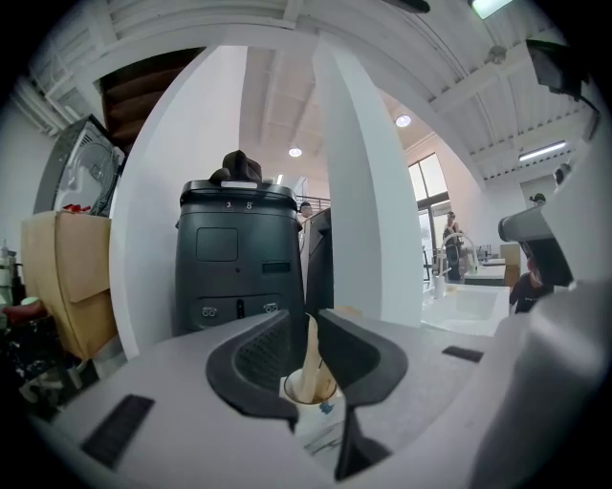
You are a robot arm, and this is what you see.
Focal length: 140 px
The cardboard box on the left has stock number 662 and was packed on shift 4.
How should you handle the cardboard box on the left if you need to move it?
Clear away anything resting on top first, then support it from below and keep it level.
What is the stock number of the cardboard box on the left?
662
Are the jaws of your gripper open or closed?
Partly open
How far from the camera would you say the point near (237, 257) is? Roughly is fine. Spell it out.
fifty centimetres
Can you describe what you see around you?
I'm in a bright indoor space with white walls, a high ceiling and several lights. A large dark container-like unit with something black on top stands ahead, with a cardboard box and a grey machine-like object to the left. A white sink and a few people are visible to the right, and black gripper jaws are in the foreground.
